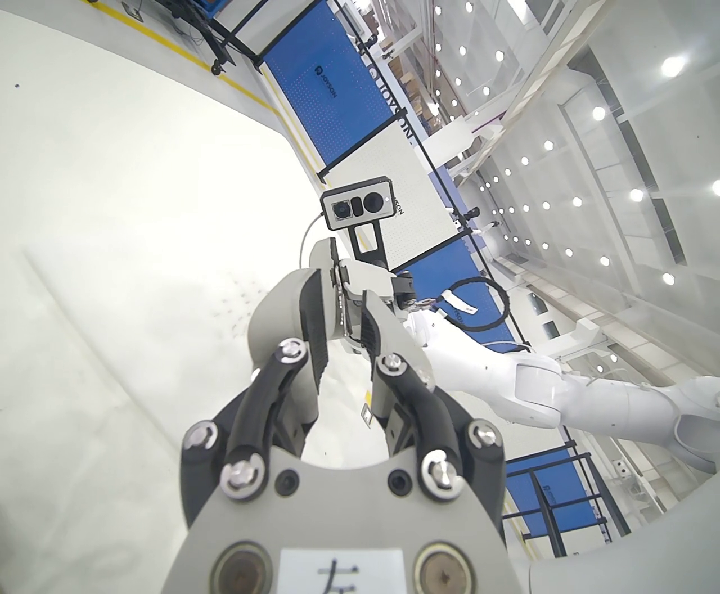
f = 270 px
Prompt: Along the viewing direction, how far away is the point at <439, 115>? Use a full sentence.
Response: Measured from the camera, the point at <439, 115> is 5437 millimeters away.

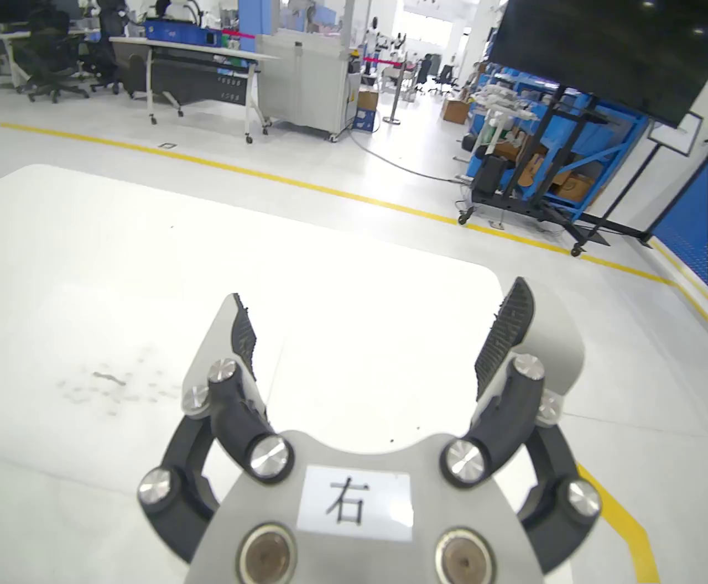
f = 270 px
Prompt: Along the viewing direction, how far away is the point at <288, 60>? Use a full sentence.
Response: Measured from the camera, the point at <288, 60> is 2599 millimeters away.

